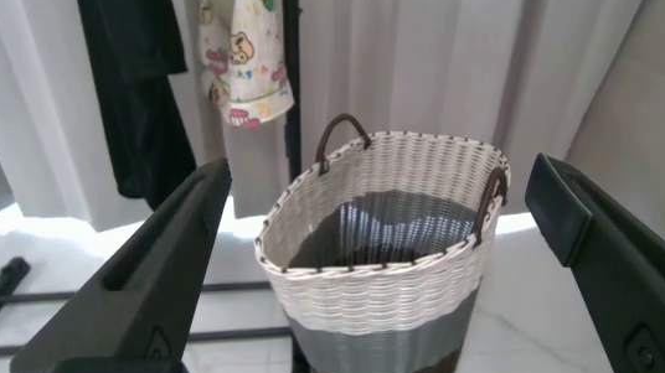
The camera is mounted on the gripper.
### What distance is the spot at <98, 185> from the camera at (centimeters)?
107.9 cm.

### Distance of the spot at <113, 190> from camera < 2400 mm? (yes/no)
Yes.

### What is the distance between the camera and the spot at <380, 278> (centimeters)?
50.4 cm.

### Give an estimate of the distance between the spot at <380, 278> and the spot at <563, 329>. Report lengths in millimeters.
704 mm.

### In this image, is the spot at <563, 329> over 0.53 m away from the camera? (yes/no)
Yes.

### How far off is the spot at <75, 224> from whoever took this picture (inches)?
45.5 in.

